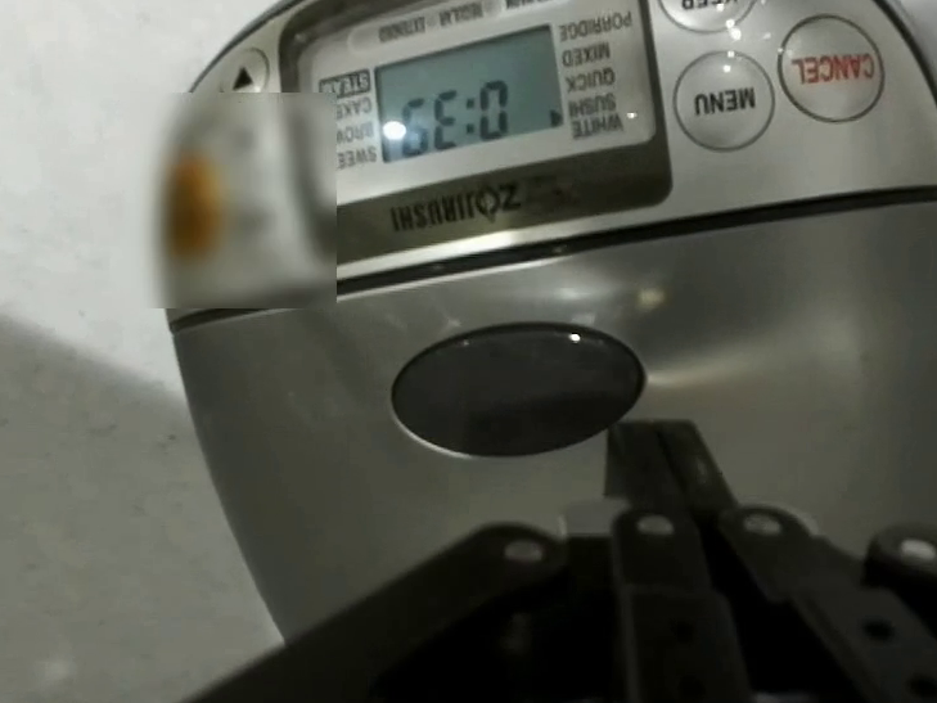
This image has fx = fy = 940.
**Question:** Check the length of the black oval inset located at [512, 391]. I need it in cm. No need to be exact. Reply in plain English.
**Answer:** End to end, the black oval inset located at [512, 391] spans about 6 centimetres.

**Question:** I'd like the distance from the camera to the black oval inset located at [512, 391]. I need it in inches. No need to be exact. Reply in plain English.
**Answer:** The black oval inset located at [512, 391] appears at a camera distance of 9 inches.

